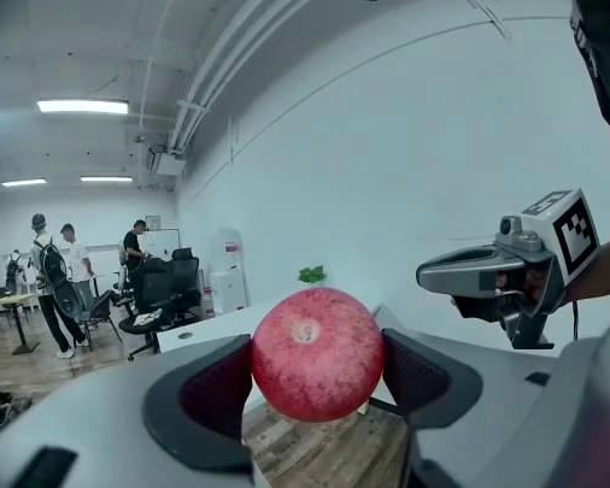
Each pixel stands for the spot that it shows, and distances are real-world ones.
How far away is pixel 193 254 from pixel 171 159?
6.525 ft

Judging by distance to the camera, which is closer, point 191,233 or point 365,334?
point 365,334

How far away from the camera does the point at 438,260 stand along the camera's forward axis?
169 millimetres

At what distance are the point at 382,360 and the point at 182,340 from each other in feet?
2.680

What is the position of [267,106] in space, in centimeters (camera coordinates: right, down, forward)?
(-37.8, -134.3, 151.9)

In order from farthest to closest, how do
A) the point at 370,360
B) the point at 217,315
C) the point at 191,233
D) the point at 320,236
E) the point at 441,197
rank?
1. the point at 191,233
2. the point at 217,315
3. the point at 320,236
4. the point at 441,197
5. the point at 370,360

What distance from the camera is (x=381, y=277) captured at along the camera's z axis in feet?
2.904

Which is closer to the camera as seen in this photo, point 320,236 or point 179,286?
point 320,236

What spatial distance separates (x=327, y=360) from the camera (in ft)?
0.272

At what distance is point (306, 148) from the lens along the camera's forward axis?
119.9 cm

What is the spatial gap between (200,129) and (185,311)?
3507 mm

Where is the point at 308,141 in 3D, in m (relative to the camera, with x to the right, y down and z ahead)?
(0.018, -0.725, 1.186)

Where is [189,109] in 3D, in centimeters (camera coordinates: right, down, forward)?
(-167.9, -196.2, 204.0)

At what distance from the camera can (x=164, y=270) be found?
6.007 ft

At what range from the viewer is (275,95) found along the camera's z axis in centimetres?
142.4

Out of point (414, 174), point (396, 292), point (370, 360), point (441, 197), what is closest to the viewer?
point (370, 360)

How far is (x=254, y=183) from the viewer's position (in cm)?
168.3

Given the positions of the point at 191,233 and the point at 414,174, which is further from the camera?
the point at 191,233

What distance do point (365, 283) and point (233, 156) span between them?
81.00 inches

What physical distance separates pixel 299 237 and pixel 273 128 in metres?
1.037

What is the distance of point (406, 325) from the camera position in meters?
0.791

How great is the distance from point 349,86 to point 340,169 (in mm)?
569

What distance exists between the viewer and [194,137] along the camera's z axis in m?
3.368
